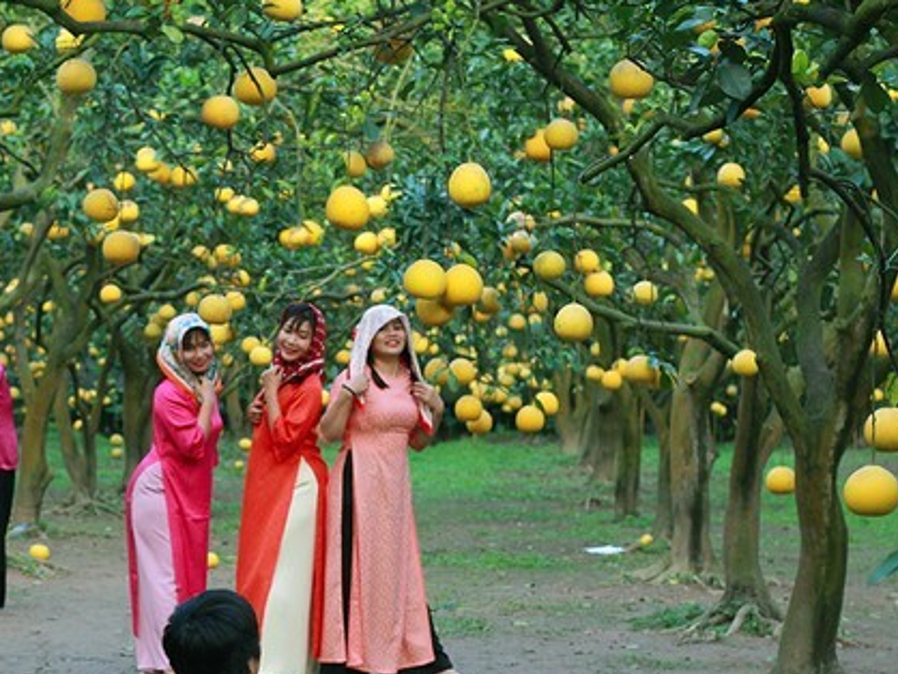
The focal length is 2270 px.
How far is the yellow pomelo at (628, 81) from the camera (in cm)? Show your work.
Edges: (608, 79), (654, 79)
Physical span: about 15.4 cm
Span in pixels = 654 - 608 = 46 px
Depth = focal length * physical span / span in pixels = 2270 * 15.4 / 46 = 760.0 cm
